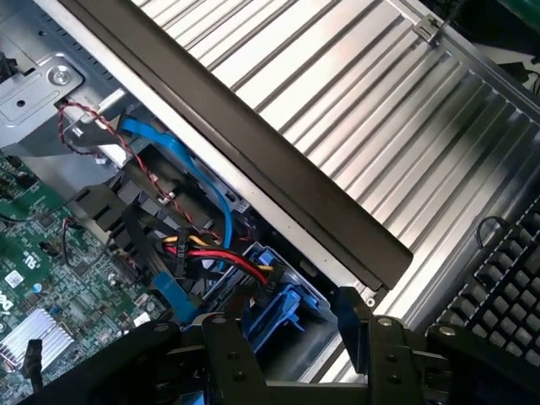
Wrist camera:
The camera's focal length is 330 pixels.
The disk at pixel <283, 308> is less than 50 centimeters from camera, true? (yes/no) yes
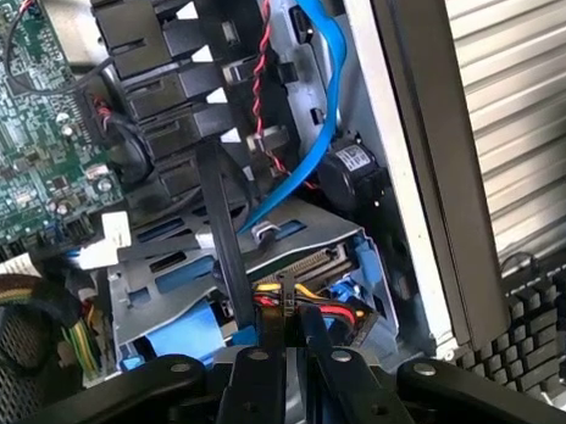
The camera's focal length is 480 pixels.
The point at <453, 122> is less than 33 centimeters from camera, true? (yes/no) yes
